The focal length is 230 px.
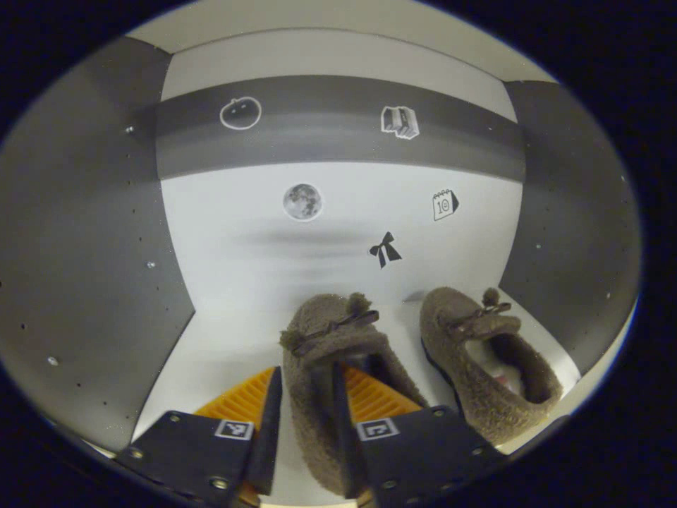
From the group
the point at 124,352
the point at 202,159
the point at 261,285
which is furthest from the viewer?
the point at 261,285

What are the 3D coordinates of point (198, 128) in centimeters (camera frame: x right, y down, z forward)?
(-11.9, -13.1, 14.3)

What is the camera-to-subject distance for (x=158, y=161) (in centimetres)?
14.7

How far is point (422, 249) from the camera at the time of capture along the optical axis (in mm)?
241

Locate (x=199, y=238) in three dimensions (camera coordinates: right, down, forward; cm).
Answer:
(-13.5, -1.8, 19.2)

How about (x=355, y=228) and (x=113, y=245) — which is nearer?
(x=113, y=245)

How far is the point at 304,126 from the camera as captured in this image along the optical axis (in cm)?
16.3

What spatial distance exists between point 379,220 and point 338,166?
70 mm

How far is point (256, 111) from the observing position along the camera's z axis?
14.8 cm

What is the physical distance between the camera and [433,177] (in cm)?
20.4

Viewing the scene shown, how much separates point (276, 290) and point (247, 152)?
0.524 ft

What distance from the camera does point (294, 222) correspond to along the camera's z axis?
20.1cm

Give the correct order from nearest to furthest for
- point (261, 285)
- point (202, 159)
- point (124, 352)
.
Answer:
point (124, 352), point (202, 159), point (261, 285)

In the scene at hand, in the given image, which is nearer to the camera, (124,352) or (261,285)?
(124,352)

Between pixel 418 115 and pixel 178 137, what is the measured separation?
0.230 metres

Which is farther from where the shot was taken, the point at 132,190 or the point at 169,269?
the point at 169,269

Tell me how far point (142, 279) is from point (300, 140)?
7.78 inches

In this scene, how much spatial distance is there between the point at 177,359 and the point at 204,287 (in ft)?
0.323

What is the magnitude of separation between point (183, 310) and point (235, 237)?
0.393 feet

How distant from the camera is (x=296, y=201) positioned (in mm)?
192

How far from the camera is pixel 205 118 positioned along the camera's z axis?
141 millimetres

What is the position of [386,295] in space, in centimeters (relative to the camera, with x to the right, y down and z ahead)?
(5.9, 5.5, 26.0)

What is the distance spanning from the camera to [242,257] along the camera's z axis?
0.684ft
